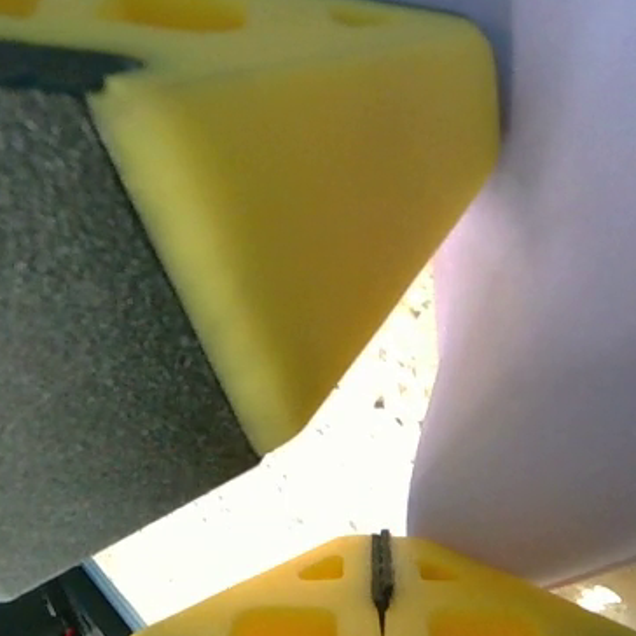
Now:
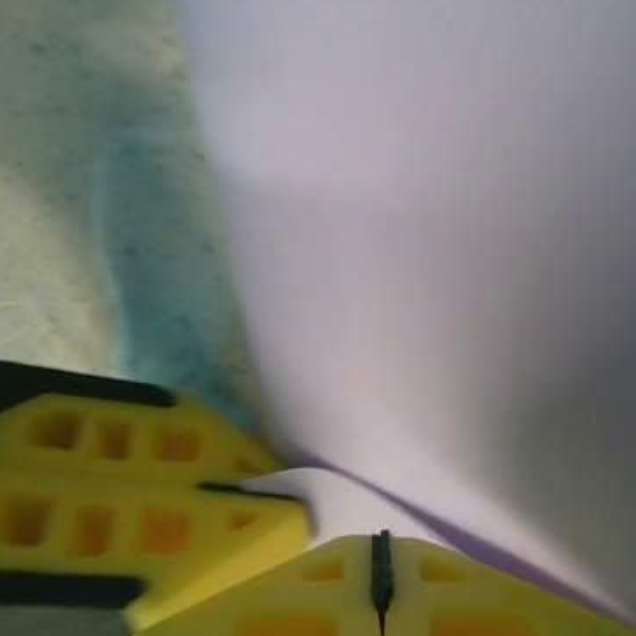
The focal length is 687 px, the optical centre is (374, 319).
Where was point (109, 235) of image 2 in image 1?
out of view
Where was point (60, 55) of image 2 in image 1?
out of view
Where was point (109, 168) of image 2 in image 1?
out of view
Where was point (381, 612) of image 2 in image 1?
on the gripper
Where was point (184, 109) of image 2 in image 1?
out of view
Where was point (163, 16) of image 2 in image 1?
out of view
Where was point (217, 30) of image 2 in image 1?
out of view
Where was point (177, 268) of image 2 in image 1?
out of view
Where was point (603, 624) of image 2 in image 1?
on the gripper
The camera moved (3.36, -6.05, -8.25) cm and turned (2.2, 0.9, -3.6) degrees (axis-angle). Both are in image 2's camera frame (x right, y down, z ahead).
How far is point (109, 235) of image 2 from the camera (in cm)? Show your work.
In image 1: out of view, so can't triangulate
Estimated depth: about 18.6 cm
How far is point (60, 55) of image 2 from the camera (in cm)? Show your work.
In image 1: out of view, so can't triangulate
Estimated depth: about 17.7 cm
